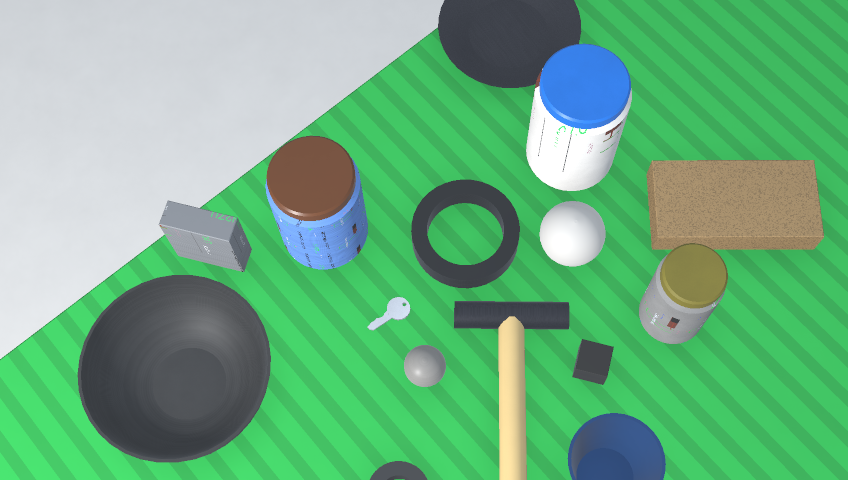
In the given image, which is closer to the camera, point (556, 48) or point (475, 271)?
point (475, 271)

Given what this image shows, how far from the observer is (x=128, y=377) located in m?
1.086

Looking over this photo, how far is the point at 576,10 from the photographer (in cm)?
121.7

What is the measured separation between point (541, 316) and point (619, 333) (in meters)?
0.082

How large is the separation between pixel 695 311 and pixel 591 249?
12.7 cm

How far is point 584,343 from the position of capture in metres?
1.073

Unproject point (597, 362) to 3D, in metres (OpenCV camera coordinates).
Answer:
(0.162, 0.114, 1.067)

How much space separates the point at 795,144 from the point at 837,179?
55 mm

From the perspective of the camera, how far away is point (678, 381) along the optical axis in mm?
1090

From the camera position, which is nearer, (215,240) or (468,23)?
(215,240)

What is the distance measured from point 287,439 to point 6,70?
1.190 metres

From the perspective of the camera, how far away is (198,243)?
108.9 cm

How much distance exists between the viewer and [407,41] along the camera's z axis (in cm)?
199.1

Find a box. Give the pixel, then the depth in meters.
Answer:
[206,236], 1.062 meters

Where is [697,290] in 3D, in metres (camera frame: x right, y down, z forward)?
(0.238, 0.044, 0.994)

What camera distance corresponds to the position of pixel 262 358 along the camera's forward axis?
1063mm

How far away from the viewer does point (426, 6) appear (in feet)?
6.615

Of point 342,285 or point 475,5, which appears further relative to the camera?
point 475,5
